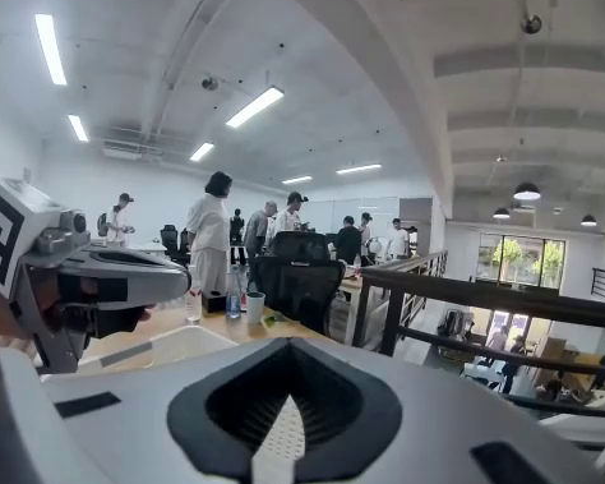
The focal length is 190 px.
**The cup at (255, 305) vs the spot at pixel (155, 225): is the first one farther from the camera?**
no

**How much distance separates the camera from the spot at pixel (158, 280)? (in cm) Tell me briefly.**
Approximately 13 centimeters.

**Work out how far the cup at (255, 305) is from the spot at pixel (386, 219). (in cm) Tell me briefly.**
It comes to 456 centimeters.

